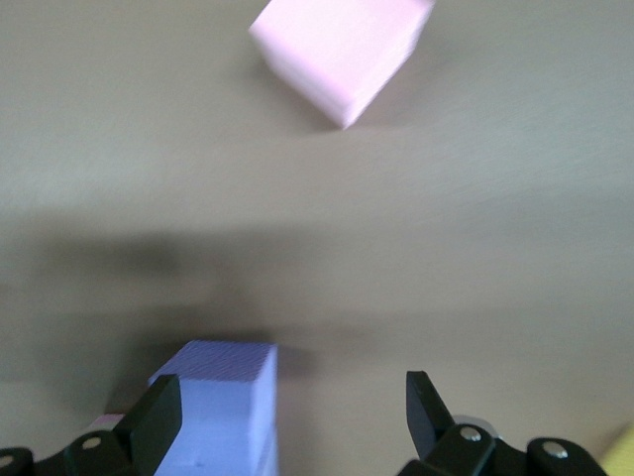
<question>With y measured upward from the image's bottom edge, which of the pink block at 338,50 or the purple block at 228,377 comes first when sorting by y descending?</question>
<answer>the pink block</answer>
<question>Turned a quarter turn counterclockwise, would the pink block at 338,50 sit above the purple block at 228,377 in the picture?</question>
<answer>yes</answer>
<question>In the image, which direction should the pink block at 338,50 be nudged to increase its distance from the purple block at 228,377, left or right?</question>
<answer>right</answer>
